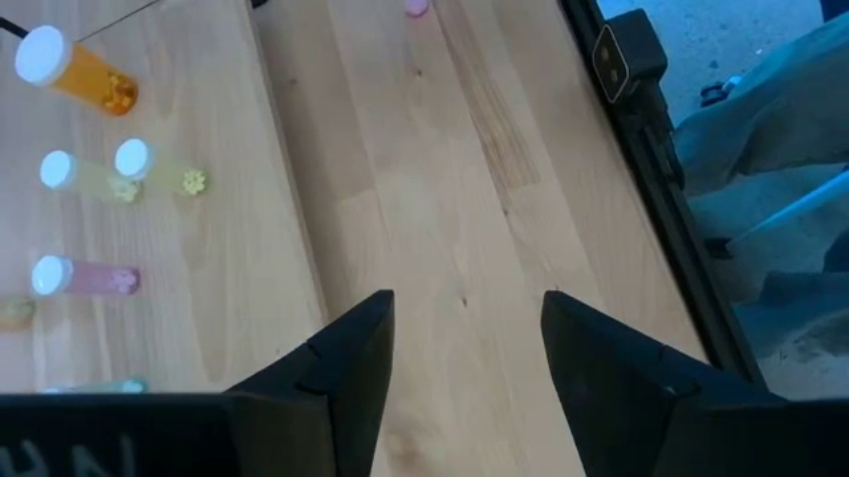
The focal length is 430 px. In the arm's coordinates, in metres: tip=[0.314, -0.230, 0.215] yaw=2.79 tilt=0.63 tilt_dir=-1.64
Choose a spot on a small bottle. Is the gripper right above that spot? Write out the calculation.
Small bottle: at (63, 276)
Where the gripper would land: (503, 340)
Gap right in the picture ≈ -0.289 m
Gap up in the picture ≈ 0.041 m
Picture right, in the arm's axes = (cos(yaw), sin(yaw)) = (cos(2.79), sin(2.79)) = (-0.939, 0.344)
Picture up, in the arm's axes = (-sin(yaw), cos(yaw)) = (-0.344, -0.939)
Move = gap right * picture right + gap up * picture up = -0.289 * (-0.939, 0.344) + 0.041 * (-0.344, -0.939) = (0.257, -0.138) m
Goal = tip + move = (0.314, -0.230) + (0.257, -0.138) = (0.571, -0.368) m
Distance to move = sqrt(0.257^2 + (-0.138)^2) = 0.292 m
Lined up (within 0.02 m)? 0.292 >= 0.02, so no
